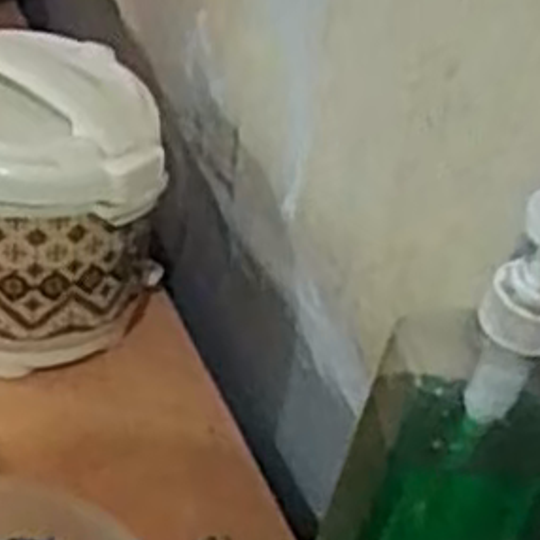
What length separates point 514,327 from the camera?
19.78 inches

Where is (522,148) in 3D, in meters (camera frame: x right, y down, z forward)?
(0.115, -0.055, 0.610)

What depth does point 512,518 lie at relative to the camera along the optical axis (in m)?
0.57

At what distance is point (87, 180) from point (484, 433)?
0.36 meters

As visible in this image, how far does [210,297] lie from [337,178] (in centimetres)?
23.6

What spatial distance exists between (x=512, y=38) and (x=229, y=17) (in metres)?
0.38

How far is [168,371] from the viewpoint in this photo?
0.94 meters

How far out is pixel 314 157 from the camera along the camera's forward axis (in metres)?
0.81

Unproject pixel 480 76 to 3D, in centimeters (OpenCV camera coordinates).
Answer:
(10.0, -9.1, 63.4)

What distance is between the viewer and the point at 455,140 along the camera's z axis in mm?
658

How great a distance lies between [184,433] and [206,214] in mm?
205

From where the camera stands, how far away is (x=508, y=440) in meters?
0.54

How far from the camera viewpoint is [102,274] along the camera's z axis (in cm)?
85.7

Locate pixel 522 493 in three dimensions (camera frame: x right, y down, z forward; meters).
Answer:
(0.109, 0.097, 0.559)

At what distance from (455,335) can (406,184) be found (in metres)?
0.18

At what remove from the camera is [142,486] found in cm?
81.4

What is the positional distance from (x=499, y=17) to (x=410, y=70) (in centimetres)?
7.9

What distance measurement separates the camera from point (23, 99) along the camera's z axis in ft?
2.76
